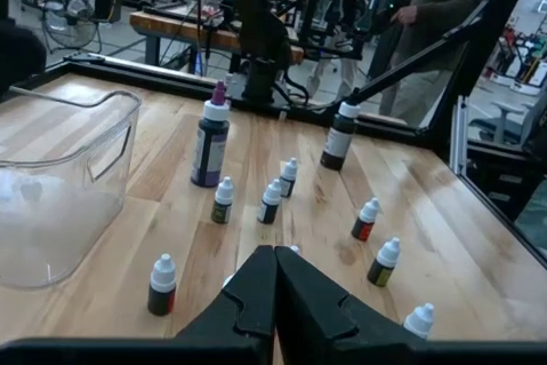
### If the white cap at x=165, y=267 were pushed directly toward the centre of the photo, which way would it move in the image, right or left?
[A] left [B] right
[B] right

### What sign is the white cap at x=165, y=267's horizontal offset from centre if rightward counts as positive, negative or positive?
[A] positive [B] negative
[B] negative

